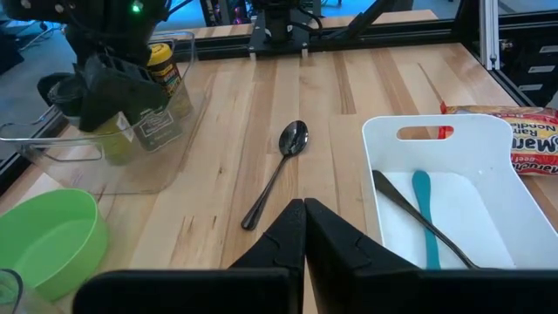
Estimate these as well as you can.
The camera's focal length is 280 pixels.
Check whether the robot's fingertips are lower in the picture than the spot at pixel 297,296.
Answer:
no
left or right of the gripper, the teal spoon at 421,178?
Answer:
right
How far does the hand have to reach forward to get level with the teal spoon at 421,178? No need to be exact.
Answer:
20 centimeters
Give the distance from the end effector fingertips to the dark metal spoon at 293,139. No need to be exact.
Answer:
27 centimeters
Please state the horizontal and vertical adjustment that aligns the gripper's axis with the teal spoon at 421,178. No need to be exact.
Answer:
right 15 centimeters, down 8 centimeters
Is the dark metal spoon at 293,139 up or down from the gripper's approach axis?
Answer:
down
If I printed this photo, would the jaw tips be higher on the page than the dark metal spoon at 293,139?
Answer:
no
